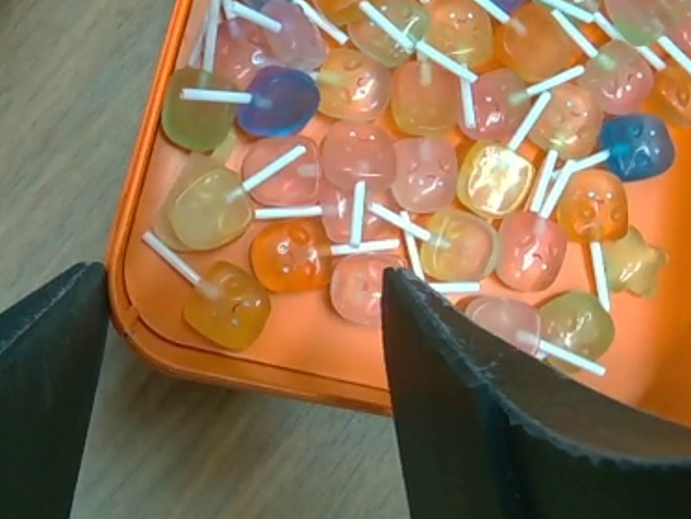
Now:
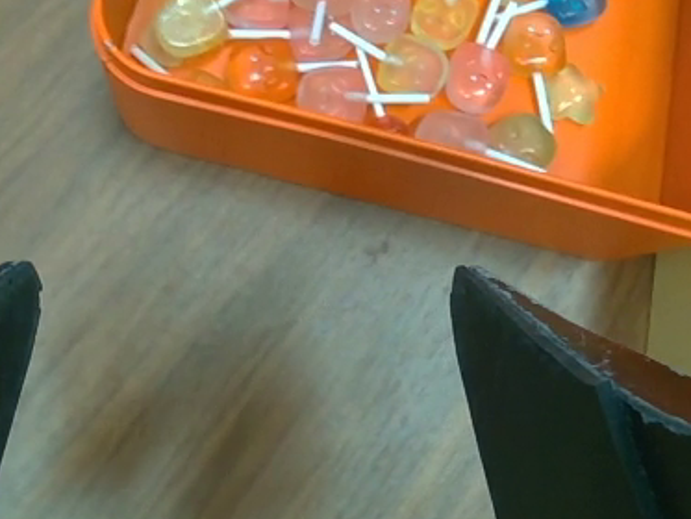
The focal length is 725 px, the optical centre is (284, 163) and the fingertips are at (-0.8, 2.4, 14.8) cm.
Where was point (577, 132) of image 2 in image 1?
[635, 305]
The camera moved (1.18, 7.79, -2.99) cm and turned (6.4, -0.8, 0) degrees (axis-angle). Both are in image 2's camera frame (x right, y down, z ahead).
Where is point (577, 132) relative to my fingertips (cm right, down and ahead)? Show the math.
Same point in image 1: (635, 305)
Lens distortion: small
Corrected for the turn = (635, 305) rotated by (-6.4, 0.8, 0) degrees = (658, 393)
Shift in y = 393 − 132 = 261 px
Pixels from centre = 393 − 163 = 230 px
Depth = (focal length × move down − pixels from centre × move ahead) / shift = (725 × 7.79 − 230 × (-2.99)) / 261 = (5647.75 − (-687.7)) / 261 = 6335.45 / 261 = 24.3 cm
Right of the camera = (x − centre x) × depth / focal length = (577 − 284) × 24.3 / 725 = 9.8 cm
Down from the camera = (y − centre y) × depth / focal length = (132 − 163) × 24.3 / 725 = -1.0 cm
Offset = (right, down, depth) − fingertips = (9.8, -1.0, 24.3) − (-0.8, 2.4, 14.8) = (10.6, -3.4, 9.5) cm
If I closed now, would that point be between the fingertips? no
